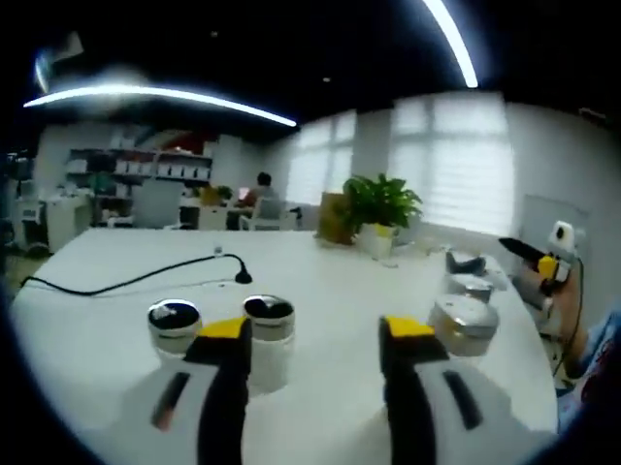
Q: Give me the depth of point <313, 140>. Answer in meters. Leave out the unit.
A: 3.76
Q: Give me the depth of point <362, 133>. Answer in meters. Leave out the unit.
A: 2.89
Q: Give me the depth of point <188, 167>. Answer in meters. Leave out the unit.
A: 3.88
Q: Give me the depth of point <328, 303>. Answer in meters. Leave out the unit.
A: 0.36
Q: Give me the depth of point <423, 178>. Answer in meters. Leave out the unit.
A: 2.18
Q: Give me the depth of point <272, 166>. Answer in meters. Leave out the unit.
A: 4.93
Q: what's the real distance point <188, 167> to point <313, 140>
Answer in meters. Leave out the unit.
A: 2.94
